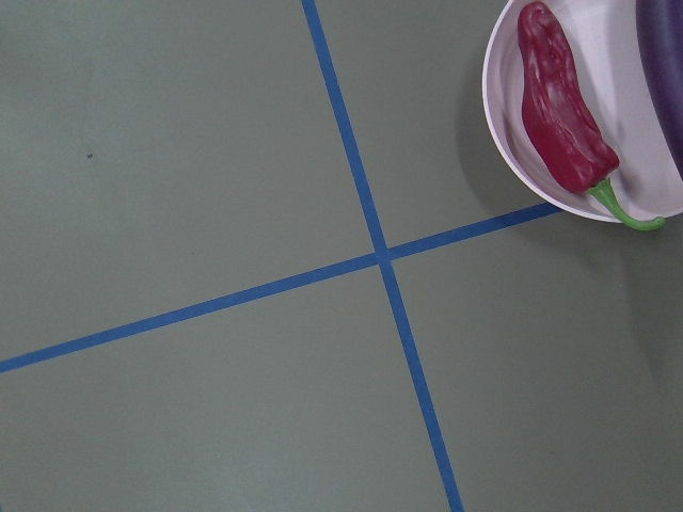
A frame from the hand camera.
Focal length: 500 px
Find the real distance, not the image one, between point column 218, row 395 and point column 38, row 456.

~7.1 inches

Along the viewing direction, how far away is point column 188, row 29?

~16.3 inches

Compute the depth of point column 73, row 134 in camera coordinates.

~16.9 inches

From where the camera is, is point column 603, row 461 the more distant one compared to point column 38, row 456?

nope

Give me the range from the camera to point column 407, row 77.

~15.4 inches

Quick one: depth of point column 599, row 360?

~15.0 inches

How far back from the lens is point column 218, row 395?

~16.6 inches

